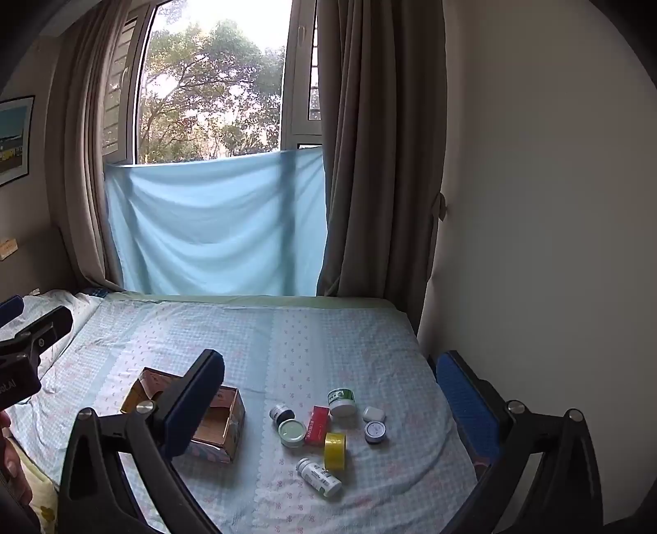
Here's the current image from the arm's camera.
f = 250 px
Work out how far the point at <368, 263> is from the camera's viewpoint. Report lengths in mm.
The point at <368, 263> sits about 1069 millimetres away.
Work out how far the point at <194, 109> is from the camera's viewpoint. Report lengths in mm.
I'd estimate 899 millimetres.
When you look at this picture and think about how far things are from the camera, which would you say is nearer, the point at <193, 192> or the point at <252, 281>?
Going with the point at <193, 192>.
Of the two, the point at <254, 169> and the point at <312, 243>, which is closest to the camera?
That would be the point at <254, 169>.
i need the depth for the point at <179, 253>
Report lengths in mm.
Roughly 1187 millimetres.
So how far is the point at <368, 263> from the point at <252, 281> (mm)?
Roughly 627 millimetres in a straight line.
